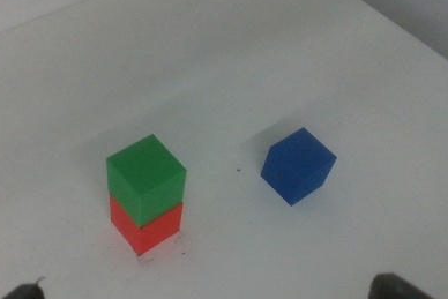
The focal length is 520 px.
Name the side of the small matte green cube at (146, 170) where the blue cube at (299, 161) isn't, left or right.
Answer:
Left
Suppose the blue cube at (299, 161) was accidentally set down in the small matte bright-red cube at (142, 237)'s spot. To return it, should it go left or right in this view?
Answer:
Right
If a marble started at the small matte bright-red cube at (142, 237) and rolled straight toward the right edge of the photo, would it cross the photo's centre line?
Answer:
Yes
